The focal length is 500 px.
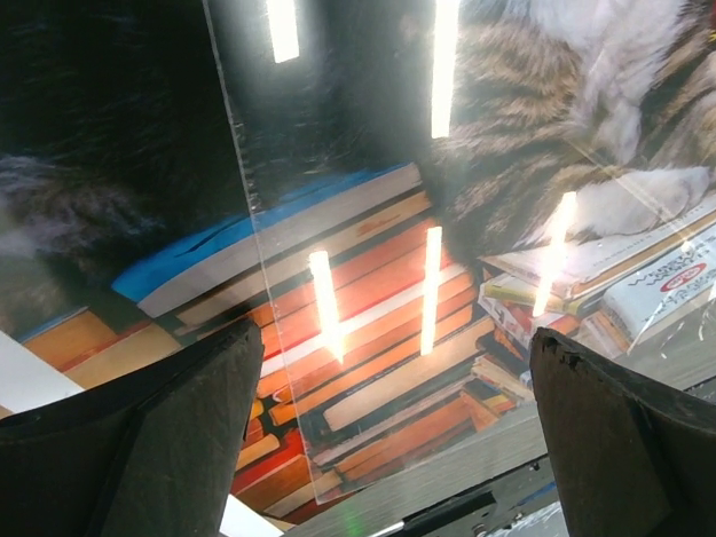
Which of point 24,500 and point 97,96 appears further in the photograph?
point 97,96

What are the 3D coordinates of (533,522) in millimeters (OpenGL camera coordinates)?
(160, -233, -436)

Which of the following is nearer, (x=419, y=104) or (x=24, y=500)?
(x=24, y=500)

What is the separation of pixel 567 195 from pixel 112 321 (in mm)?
144

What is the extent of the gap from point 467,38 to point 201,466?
0.116 meters

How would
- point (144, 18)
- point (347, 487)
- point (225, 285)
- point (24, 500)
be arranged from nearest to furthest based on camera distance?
point (24, 500) → point (144, 18) → point (225, 285) → point (347, 487)

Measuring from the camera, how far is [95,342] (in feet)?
0.451

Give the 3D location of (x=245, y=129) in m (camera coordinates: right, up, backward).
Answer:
(-0.025, 0.031, -0.114)

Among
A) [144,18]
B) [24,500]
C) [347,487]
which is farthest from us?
[347,487]

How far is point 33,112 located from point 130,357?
2.82 inches

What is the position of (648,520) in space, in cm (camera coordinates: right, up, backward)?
(4.4, -3.8, -7.0)

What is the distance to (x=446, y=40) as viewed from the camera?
11.5 cm

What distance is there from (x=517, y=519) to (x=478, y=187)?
0.366 m

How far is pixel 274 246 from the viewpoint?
0.137 meters

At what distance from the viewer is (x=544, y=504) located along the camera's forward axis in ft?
1.341

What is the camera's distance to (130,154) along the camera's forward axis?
109 millimetres

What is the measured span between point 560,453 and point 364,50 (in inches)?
4.05

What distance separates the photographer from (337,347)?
0.570ft

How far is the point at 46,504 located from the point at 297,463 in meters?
0.159

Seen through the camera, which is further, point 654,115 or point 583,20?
point 654,115

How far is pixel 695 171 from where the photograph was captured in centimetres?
18.2

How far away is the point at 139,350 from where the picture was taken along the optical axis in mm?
144

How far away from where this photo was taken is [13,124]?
0.098 meters
